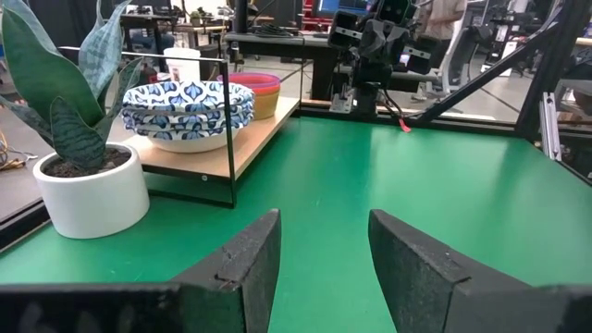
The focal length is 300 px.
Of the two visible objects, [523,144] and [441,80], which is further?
[441,80]

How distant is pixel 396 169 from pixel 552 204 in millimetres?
221

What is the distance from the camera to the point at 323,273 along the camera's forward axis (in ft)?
0.97

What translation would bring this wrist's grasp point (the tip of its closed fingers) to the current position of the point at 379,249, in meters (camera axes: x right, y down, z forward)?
(0.015, 0.006, -0.016)

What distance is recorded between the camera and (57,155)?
1.041ft

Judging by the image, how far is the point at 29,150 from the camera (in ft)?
7.90

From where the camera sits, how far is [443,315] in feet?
0.20

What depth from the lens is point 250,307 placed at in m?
0.07

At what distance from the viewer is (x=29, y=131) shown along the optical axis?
2748 millimetres

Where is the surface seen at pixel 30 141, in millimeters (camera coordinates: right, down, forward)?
(-2304, -236, 2552)

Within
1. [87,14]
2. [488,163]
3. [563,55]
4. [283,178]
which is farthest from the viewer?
[87,14]

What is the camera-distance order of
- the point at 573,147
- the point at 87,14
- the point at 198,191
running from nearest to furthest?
the point at 198,191 < the point at 573,147 < the point at 87,14

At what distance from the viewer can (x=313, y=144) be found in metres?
0.58

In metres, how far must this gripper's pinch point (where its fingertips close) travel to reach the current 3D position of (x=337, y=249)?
0.23

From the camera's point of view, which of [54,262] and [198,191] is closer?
[54,262]

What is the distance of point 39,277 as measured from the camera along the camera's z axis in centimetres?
27.3

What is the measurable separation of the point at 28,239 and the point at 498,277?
41.8 cm

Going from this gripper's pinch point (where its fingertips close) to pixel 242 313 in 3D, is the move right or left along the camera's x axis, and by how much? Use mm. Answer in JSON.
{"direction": "left", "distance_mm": 21}

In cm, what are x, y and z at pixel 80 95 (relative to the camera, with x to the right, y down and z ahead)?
(-19.4, -6.5, 26.3)

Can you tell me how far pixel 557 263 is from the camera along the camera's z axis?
1.058ft

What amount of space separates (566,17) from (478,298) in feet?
2.54

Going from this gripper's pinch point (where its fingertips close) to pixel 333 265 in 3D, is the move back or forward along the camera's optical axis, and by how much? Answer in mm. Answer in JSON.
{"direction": "forward", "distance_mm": 195}

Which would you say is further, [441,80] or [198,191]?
[441,80]

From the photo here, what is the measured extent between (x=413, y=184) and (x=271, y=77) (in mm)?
327

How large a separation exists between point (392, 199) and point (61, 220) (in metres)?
0.39

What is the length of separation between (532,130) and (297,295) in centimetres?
66.9

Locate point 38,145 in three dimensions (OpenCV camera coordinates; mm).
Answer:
(-2199, -200, 2505)
